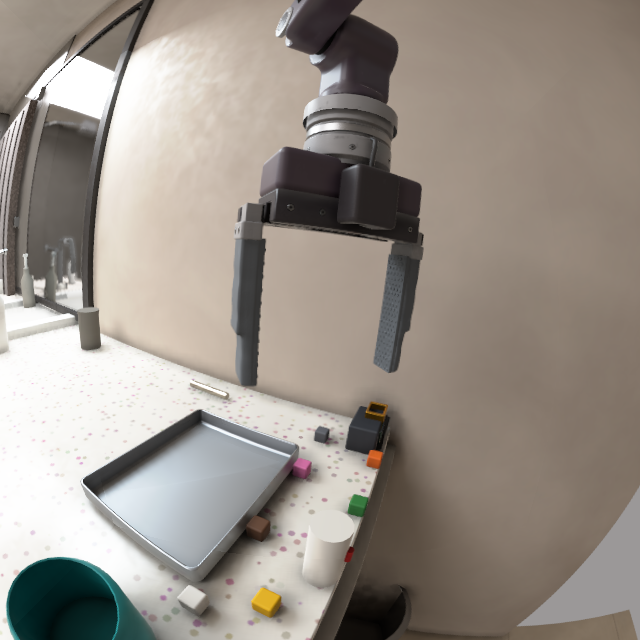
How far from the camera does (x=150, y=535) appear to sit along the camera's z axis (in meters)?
0.244

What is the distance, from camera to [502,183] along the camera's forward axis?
41.7 cm

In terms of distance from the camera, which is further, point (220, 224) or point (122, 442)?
point (220, 224)

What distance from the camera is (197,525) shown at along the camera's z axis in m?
0.278

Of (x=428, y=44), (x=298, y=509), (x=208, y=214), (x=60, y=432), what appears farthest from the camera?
(x=208, y=214)

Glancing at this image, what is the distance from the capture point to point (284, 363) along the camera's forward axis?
0.617 metres

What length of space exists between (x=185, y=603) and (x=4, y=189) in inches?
95.86

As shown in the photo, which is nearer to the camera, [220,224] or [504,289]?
[504,289]

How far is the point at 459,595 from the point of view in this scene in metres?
0.571

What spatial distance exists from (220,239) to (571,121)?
760 mm

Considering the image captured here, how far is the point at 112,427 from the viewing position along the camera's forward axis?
0.422 meters

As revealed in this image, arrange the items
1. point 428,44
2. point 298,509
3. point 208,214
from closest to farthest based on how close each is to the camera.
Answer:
1. point 298,509
2. point 428,44
3. point 208,214

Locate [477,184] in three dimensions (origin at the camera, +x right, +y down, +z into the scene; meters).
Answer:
(0.267, -0.230, 0.433)

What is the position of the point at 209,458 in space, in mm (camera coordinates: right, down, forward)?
(-166, 208, 405)

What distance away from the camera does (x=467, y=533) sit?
538mm

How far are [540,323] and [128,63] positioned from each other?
4.713 feet

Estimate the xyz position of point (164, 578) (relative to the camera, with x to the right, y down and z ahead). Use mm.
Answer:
(-156, 260, 198)

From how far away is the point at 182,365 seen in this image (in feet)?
2.381

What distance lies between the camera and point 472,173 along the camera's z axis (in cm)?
43.2

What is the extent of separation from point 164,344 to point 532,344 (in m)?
0.842

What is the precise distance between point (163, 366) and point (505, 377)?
77.2 centimetres

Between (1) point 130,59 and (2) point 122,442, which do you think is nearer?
(2) point 122,442

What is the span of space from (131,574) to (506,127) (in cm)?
81.8
